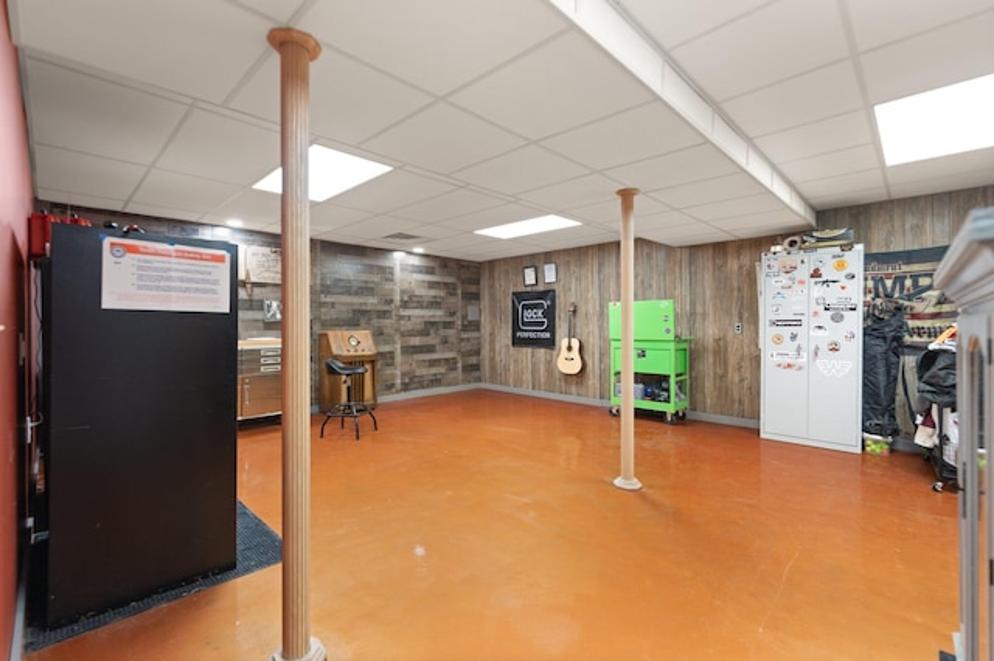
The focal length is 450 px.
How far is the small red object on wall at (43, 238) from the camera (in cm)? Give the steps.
Edges: (27, 225), (91, 225)
True size ≈ 30.5 cm
Apparent size = 91 − 27 = 64 px
Distance = focal length × true size / apparent size = 450 × 30.5 / 64 = 214.5 cm
